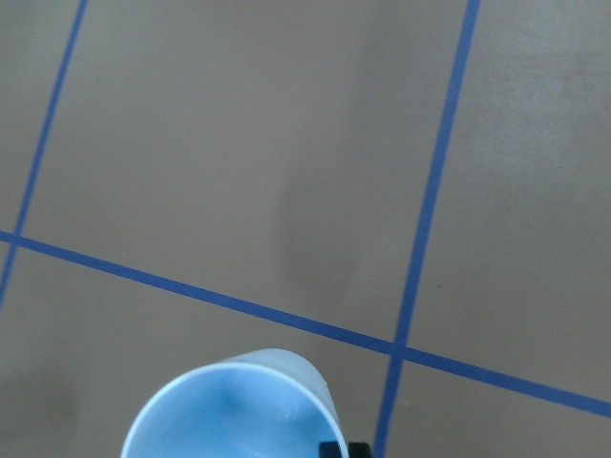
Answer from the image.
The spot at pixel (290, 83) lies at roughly 399 mm from the camera.
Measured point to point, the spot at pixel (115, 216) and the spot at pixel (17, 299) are 135 mm apart.
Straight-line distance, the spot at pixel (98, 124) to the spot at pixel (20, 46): 154 mm.
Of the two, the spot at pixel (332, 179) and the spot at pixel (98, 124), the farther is the spot at pixel (98, 124).
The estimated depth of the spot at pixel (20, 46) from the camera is 491 mm.
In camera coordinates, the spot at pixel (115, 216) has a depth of 426 mm.
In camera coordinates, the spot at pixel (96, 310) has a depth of 416 mm.
